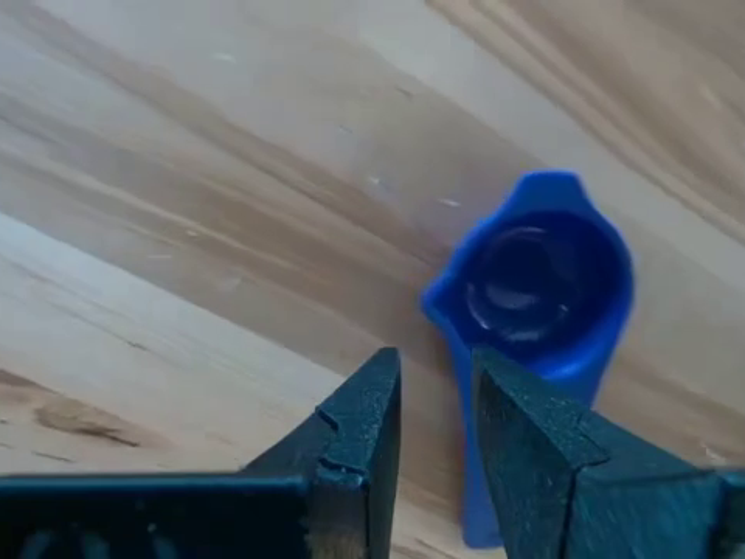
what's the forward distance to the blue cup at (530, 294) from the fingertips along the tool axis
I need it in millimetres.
That'd be 45 millimetres.
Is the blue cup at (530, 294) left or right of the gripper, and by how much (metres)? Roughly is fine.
Roughly 0.03 metres to the right.
